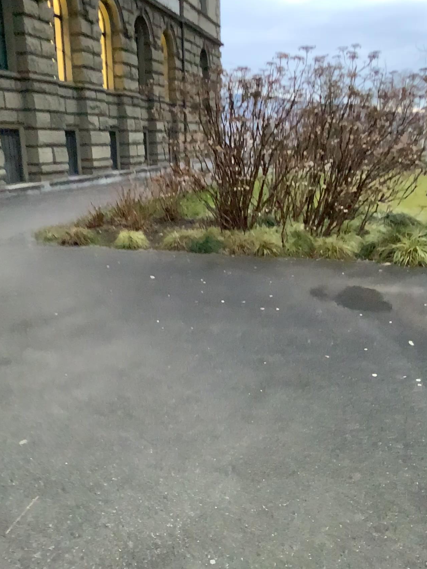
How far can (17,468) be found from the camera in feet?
8.30

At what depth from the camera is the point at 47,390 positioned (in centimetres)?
329

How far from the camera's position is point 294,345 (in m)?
4.11

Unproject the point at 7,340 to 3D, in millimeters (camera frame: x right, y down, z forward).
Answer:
(-1562, 426, 4071)

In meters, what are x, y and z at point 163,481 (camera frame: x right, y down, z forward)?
(-0.23, 0.90, 2.47)

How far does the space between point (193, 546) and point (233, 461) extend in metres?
0.60

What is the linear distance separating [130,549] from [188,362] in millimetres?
1785

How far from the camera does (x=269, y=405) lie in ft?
10.5

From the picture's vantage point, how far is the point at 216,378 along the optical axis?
11.7 feet

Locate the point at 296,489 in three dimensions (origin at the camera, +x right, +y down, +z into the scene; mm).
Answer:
(376, 921, 2426)

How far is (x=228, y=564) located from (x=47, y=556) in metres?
0.67

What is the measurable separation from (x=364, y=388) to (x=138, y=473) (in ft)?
5.28

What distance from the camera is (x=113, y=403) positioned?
10.4 feet

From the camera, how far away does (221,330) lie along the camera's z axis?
4384mm

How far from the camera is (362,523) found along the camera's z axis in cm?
221

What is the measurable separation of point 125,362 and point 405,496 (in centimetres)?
202

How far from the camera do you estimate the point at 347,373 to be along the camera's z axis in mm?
3642
